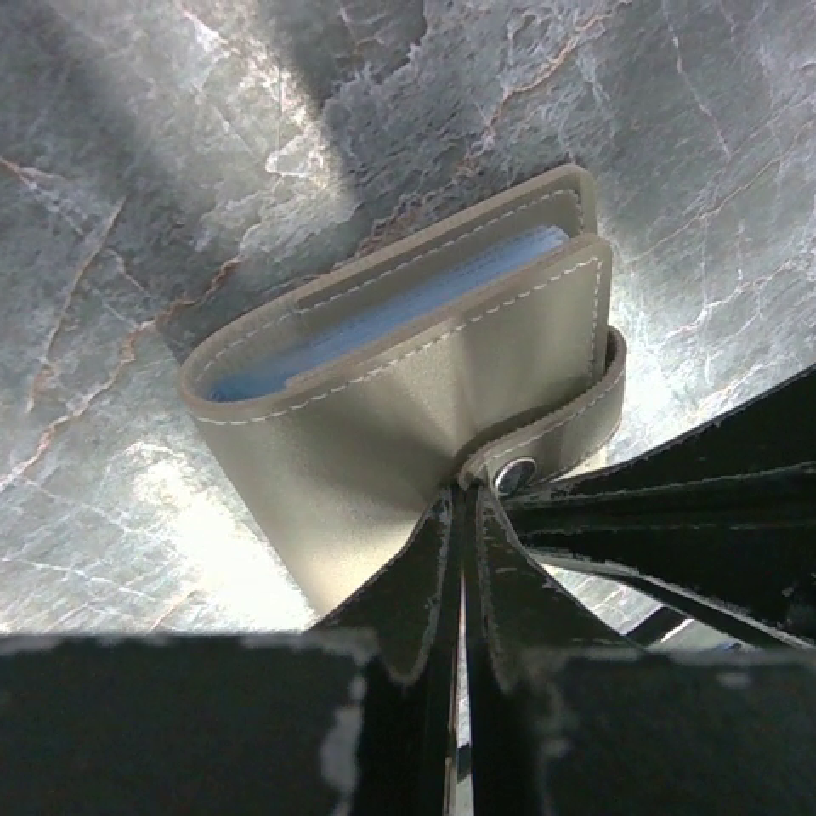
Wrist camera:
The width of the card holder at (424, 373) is 7.4 cm.
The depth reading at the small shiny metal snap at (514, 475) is 14.8 cm.
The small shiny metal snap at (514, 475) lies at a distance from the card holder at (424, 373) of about 3.7 cm.
